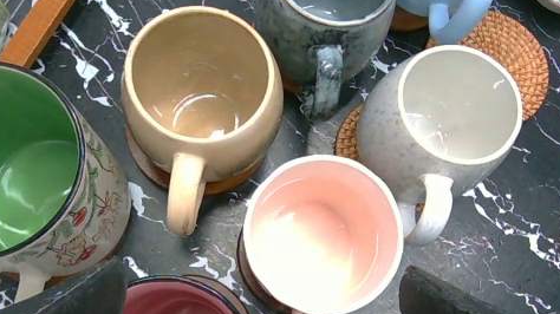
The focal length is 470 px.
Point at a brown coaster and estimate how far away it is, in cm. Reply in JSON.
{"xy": [501, 37], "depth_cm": 38.8}
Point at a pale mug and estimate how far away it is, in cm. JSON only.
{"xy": [441, 119], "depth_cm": 33.3}
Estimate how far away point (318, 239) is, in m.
0.335
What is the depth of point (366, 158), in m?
0.311
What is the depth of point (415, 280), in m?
0.134
